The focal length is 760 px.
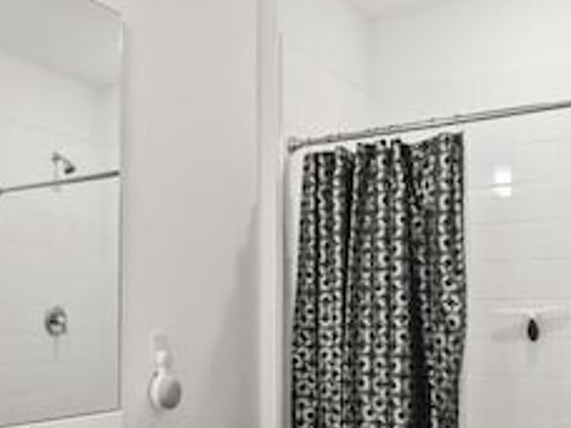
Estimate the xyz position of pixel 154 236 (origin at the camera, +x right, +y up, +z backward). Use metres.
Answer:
(-0.35, -0.06, -2.02)

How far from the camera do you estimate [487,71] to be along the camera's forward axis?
3187 millimetres

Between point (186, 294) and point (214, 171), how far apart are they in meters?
0.40

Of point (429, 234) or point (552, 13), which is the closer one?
point (429, 234)

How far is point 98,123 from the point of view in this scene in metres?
1.83

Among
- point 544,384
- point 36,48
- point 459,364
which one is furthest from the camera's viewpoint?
point 544,384

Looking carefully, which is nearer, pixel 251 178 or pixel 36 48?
pixel 36 48

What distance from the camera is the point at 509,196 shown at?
309 cm

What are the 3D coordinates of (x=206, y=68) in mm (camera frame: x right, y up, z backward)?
(-246, 420, -2309)

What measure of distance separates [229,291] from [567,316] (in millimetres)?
1294

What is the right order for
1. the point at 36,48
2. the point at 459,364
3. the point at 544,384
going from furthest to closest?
the point at 544,384 → the point at 459,364 → the point at 36,48

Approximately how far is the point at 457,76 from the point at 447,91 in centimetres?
6

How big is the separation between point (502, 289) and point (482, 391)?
1.28 feet

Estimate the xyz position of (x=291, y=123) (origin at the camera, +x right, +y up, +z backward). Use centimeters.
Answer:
(0, 29, -266)

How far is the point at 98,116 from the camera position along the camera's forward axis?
183 cm

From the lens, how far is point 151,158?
2030mm

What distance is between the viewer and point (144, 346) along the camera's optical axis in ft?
6.33

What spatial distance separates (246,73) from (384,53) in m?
1.02

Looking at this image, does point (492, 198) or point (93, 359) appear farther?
point (492, 198)

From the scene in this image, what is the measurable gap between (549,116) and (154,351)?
1.81 m

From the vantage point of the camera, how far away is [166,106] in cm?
211

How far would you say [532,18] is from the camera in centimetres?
315

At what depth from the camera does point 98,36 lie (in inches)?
73.1
